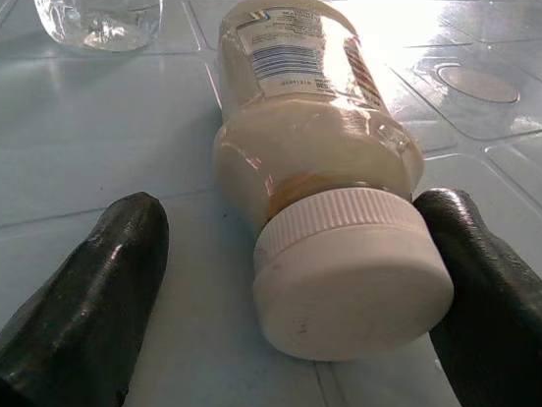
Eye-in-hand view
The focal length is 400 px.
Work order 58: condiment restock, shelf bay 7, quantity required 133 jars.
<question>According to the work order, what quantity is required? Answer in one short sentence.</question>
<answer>The work order requires 133 jars.</answer>
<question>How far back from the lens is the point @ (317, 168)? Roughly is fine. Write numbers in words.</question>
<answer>eighty-three millimetres</answer>
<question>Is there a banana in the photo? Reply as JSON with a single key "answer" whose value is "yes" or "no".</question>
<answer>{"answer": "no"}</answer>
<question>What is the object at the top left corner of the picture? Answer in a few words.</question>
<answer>The base of a clear, see-through container</answer>
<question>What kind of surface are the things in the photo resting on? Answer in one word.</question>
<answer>Table</answer>
